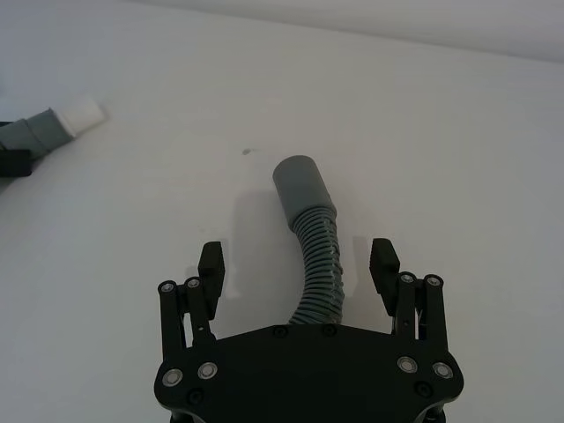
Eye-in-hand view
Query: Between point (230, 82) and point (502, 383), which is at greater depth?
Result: Point (230, 82), it's more distant.
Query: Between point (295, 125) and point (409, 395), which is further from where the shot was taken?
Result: Farther: point (295, 125)
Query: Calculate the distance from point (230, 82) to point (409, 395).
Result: That's roughly 26.2 centimeters.
